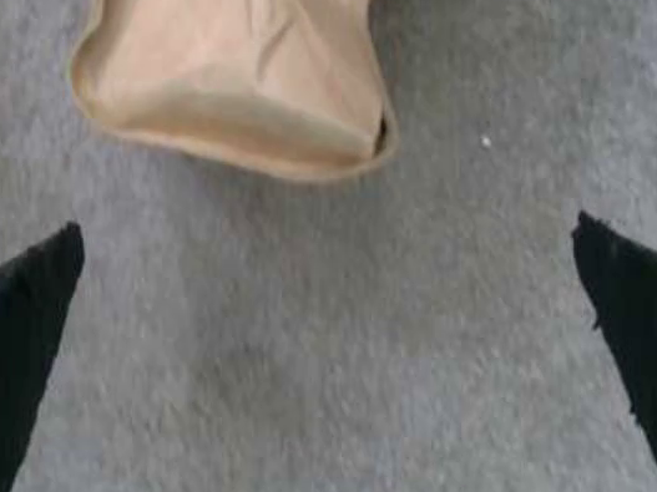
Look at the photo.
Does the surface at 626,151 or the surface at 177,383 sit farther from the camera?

surface at 177,383

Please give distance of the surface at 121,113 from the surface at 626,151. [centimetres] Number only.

16.3

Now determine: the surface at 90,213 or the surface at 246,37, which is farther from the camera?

surface at 90,213

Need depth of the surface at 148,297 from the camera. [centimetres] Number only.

25.1

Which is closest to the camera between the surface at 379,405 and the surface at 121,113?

surface at 121,113

